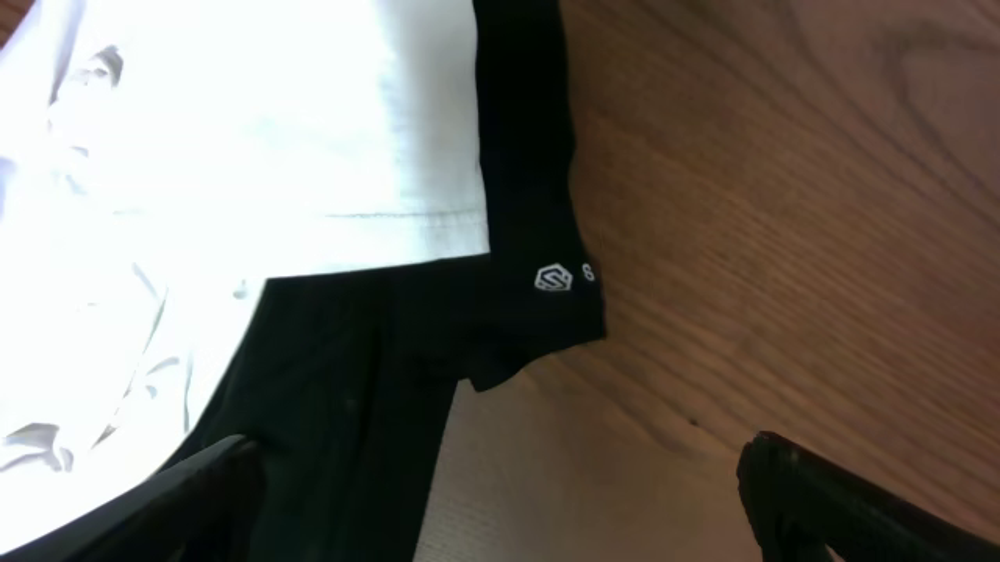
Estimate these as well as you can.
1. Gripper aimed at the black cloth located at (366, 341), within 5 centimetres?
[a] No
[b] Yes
[a]
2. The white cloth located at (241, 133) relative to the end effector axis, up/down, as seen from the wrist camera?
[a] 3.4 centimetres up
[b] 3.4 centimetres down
[a]
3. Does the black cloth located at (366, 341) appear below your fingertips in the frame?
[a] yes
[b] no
[b]
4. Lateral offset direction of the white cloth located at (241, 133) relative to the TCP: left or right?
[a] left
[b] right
[a]
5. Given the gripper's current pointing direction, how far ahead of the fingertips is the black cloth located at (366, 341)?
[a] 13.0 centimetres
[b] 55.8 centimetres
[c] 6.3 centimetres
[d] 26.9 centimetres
[a]
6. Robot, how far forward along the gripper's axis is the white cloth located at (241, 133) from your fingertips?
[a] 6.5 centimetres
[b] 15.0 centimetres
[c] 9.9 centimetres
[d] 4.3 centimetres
[b]
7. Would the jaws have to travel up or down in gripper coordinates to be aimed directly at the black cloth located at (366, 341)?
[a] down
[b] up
[a]
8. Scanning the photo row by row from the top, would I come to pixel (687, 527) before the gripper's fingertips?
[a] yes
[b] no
[b]
